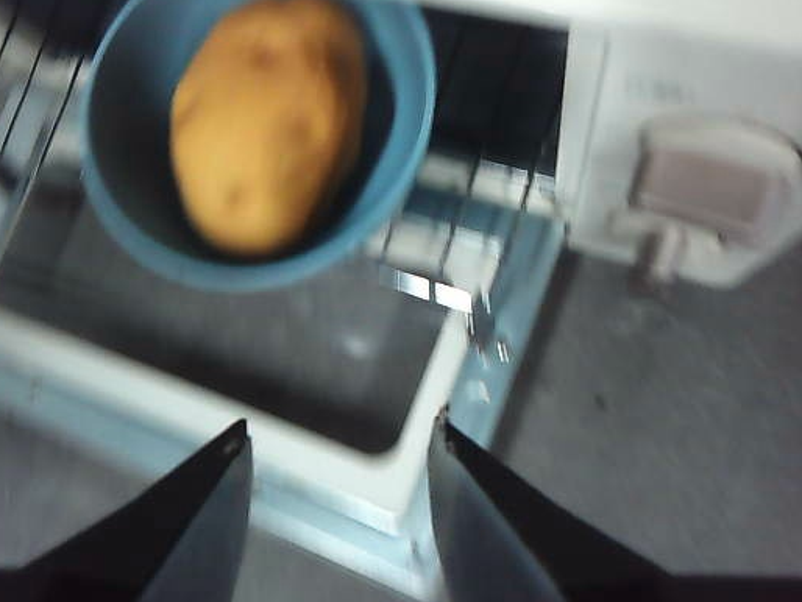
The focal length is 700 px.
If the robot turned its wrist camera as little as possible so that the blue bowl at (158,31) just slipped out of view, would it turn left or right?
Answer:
right
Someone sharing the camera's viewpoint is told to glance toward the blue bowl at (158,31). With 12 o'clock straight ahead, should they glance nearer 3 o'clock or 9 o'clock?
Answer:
9 o'clock
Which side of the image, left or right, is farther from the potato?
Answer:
right
